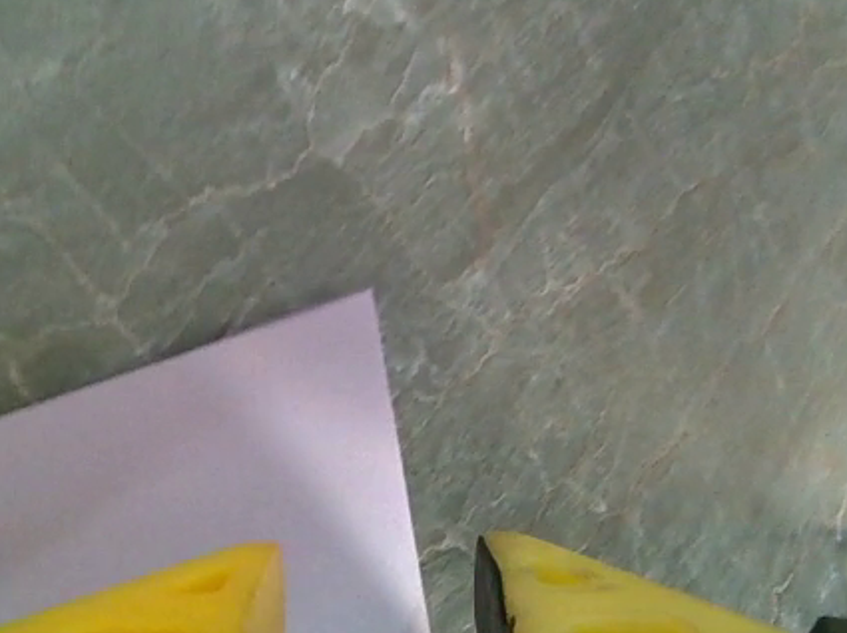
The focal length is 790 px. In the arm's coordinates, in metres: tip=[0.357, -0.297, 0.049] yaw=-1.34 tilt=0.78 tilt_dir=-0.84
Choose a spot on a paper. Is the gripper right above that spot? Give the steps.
Paper: pixel (256, 434)
Spot straight below the gripper: (232, 496)
Error right in the picture ≈ 0.004 m
Error up in the picture ≈ 0.009 m
Picture right, in the arm's axes = (cos(yaw), sin(yaw)) = (cos(-1.34), sin(-1.34)) = (0.229, -0.973)
Picture up, in the arm's axes = (-sin(yaw), cos(yaw)) = (0.973, 0.229)
Move = error right * picture right + error up * picture up = 0.004 * (0.229, -0.973) + 0.009 * (0.973, 0.229) = (0.010, -0.002) m
Target = tip + move = (0.357, -0.297) + (0.010, -0.002) = (0.367, -0.299) m
Length of the move = sqrt(0.010^2 + (-0.002)^2) = 0.010 m
Lined up (within 0.02 m)? 0.010 < 0.02, so yes
